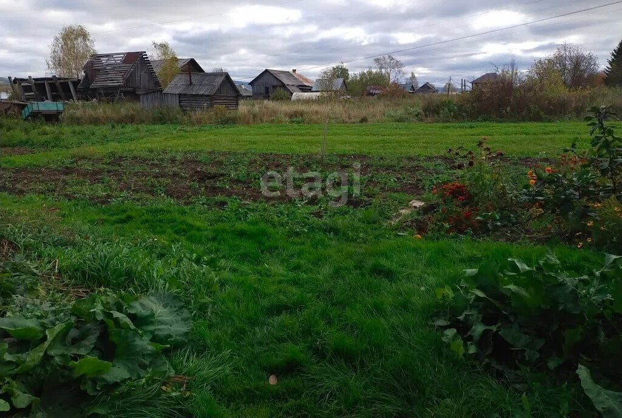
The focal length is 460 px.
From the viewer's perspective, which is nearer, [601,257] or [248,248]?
[601,257]

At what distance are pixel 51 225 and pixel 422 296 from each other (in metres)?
3.61

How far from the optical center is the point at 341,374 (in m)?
2.69

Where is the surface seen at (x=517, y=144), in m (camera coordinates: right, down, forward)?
(5.81, -1.82, 13.08)

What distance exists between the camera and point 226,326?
3.29 m

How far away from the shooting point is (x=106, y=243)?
4391 millimetres

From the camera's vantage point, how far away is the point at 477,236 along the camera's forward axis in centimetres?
509

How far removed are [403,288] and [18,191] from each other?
7110mm

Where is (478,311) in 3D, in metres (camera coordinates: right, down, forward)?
(1.03, 0.63, 2.86)

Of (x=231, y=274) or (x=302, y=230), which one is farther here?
(x=302, y=230)

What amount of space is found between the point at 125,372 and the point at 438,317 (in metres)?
1.96

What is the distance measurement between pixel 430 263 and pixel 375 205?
218 cm

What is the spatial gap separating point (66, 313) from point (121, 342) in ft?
1.84

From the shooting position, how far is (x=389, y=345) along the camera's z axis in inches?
114

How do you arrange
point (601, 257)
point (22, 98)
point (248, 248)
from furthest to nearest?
point (22, 98)
point (248, 248)
point (601, 257)

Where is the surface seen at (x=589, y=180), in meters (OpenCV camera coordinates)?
(2.63, -0.27, 4.39)

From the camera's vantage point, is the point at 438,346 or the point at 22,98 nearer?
the point at 438,346

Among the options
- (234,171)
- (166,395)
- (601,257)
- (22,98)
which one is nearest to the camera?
(166,395)

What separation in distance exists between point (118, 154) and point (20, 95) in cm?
3324

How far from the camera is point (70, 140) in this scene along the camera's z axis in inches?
659

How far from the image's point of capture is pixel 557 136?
48.4 ft

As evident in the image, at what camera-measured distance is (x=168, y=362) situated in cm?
274

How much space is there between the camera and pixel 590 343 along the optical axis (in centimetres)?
251
